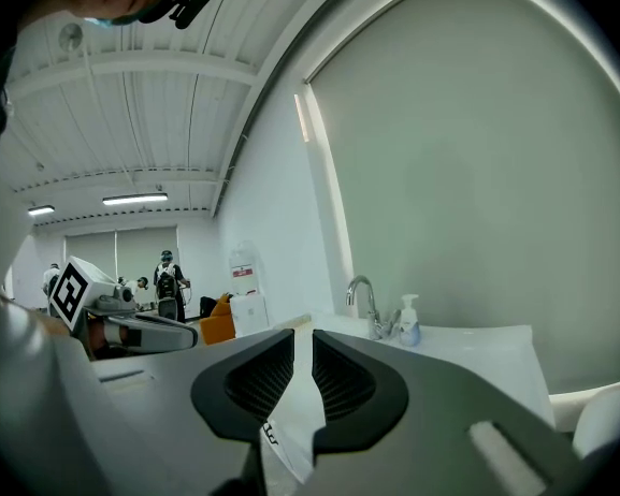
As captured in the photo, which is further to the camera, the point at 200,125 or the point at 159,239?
the point at 159,239

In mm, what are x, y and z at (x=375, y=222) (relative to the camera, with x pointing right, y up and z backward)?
(318, 123, -758)

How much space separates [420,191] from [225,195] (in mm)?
3315

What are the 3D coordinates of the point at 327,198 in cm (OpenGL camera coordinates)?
(9.7, 27.9, -88.8)

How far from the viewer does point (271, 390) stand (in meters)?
0.07

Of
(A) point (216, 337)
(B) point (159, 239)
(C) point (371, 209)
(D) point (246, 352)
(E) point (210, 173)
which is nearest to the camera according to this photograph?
(D) point (246, 352)

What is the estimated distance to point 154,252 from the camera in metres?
3.29

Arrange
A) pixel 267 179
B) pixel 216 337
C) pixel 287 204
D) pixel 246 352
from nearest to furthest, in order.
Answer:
1. pixel 246 352
2. pixel 287 204
3. pixel 267 179
4. pixel 216 337

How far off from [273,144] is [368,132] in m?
0.79

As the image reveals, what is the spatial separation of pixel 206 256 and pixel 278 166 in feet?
12.38

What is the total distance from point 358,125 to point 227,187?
107.19 inches

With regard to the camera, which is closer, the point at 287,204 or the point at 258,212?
the point at 287,204

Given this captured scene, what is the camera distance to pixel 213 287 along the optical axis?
3.79 m

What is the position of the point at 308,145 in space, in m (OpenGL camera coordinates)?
(-0.002, 0.611, -0.880)

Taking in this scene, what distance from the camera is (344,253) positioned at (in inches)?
35.03

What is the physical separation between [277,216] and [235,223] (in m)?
1.38

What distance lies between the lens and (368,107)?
0.70 m

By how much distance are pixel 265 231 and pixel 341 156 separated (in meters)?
0.86

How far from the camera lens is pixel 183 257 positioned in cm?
356.3

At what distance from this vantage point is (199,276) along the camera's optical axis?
3.68 meters

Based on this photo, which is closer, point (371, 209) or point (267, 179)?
point (371, 209)

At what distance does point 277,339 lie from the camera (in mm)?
86

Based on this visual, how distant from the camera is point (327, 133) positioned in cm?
95.6
